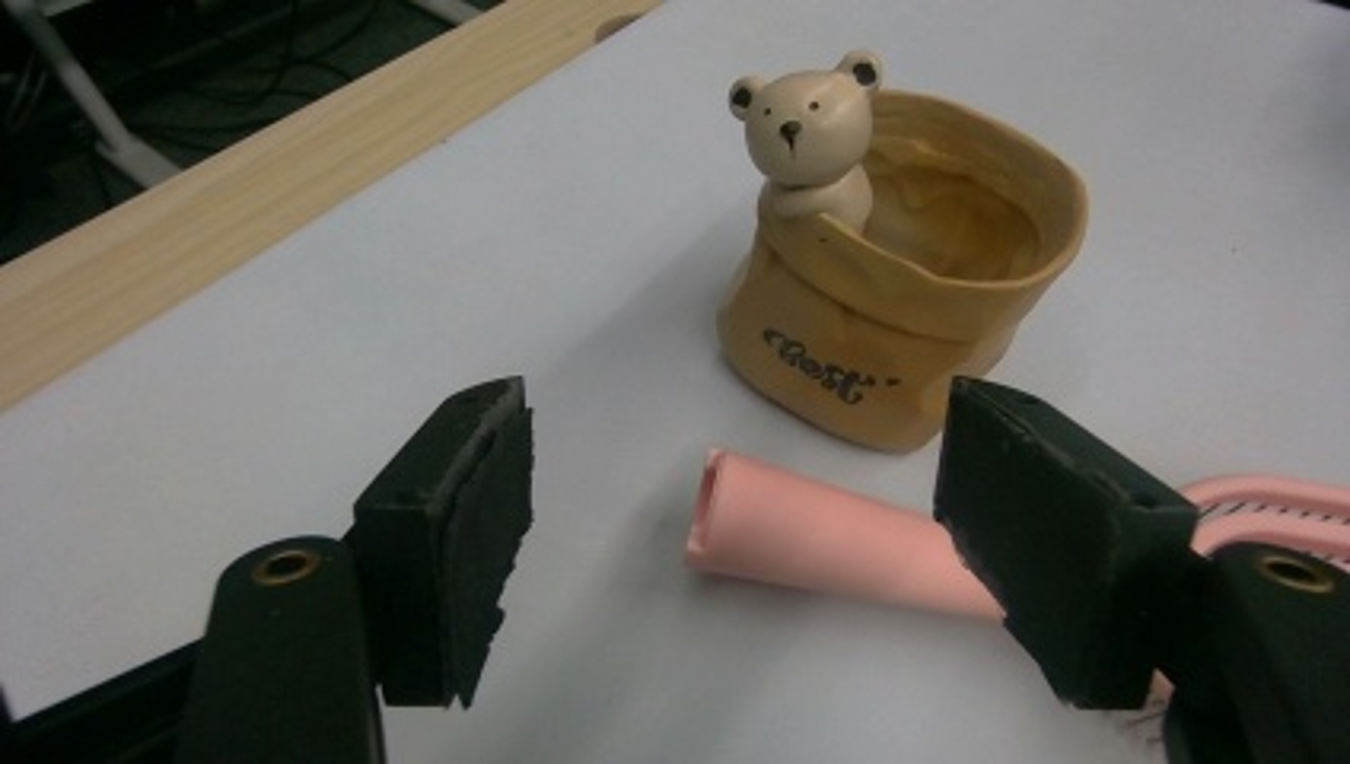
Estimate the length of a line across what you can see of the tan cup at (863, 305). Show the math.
True size ≈ 9.6 cm
Edges: (789, 408), (995, 125)
Size in pixels = √((995 - 789)² + (408 - 125)²) = 350 px
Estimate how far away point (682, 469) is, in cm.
21.0
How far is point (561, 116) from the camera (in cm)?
30.9
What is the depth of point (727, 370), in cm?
23.1
